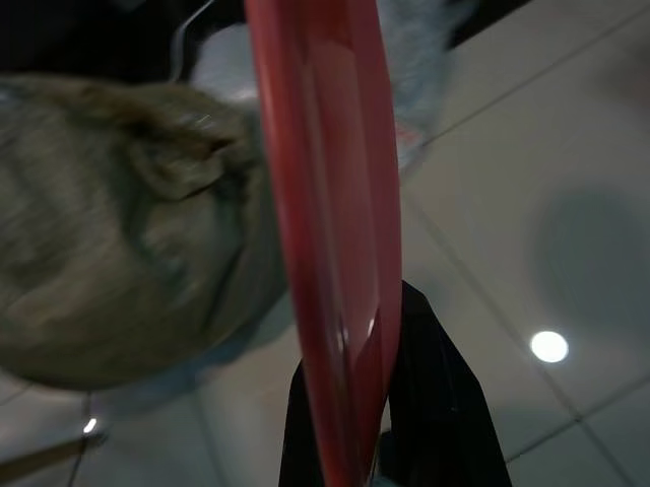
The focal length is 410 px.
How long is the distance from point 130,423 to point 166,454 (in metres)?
0.107

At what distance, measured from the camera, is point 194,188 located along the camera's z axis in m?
0.592

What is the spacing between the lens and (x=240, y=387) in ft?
2.762

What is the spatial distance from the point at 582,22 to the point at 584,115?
0.747 ft

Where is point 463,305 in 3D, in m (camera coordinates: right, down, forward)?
(0.253, 0.117, 0.755)

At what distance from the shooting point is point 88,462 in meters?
0.880

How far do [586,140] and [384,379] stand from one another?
957 mm

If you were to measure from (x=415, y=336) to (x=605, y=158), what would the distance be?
943 mm

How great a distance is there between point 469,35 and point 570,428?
84.5 cm

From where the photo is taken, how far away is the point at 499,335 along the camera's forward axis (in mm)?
722

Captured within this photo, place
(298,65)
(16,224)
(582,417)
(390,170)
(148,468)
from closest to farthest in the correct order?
(298,65)
(390,170)
(16,224)
(582,417)
(148,468)

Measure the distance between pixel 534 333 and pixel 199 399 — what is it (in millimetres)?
661

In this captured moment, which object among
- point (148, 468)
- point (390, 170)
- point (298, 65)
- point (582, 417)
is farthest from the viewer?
point (148, 468)

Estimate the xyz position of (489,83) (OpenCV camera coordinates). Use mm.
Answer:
(362, -349, 909)

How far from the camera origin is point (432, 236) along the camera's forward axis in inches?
32.13

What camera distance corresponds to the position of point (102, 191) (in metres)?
0.530

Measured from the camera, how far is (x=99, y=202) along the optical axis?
0.528 metres

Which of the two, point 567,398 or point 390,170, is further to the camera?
point 567,398

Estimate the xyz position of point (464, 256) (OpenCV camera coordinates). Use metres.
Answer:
(0.266, 0.027, 0.788)

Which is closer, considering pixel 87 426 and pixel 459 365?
pixel 459 365

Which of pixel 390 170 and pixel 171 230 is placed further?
pixel 171 230

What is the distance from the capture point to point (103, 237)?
533mm

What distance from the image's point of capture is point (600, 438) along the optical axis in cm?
63.3
